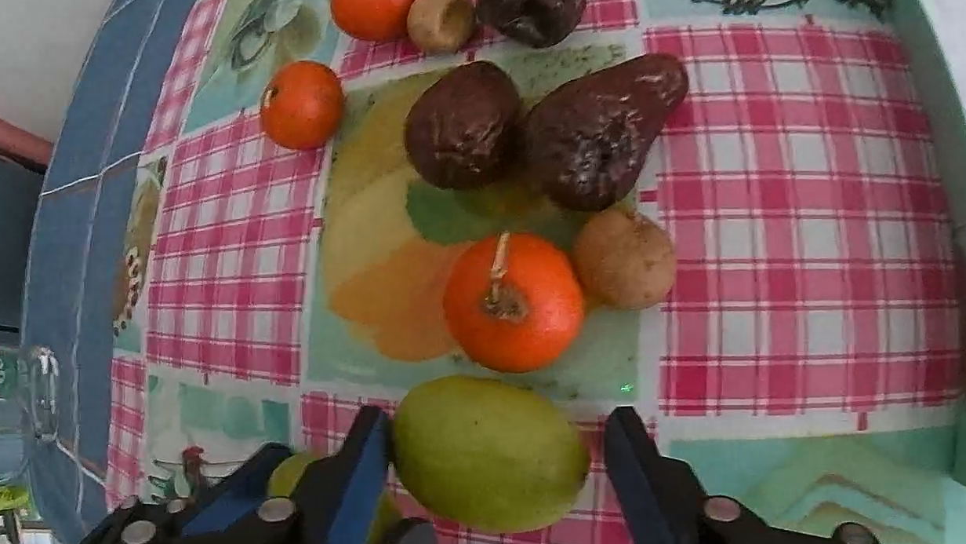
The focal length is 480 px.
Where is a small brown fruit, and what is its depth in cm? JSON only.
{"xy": [623, 255], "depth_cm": 11.1}
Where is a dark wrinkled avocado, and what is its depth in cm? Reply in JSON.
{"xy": [589, 135], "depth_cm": 11.2}
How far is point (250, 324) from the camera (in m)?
0.180
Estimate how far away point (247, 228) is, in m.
0.189
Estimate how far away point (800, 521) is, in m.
0.103
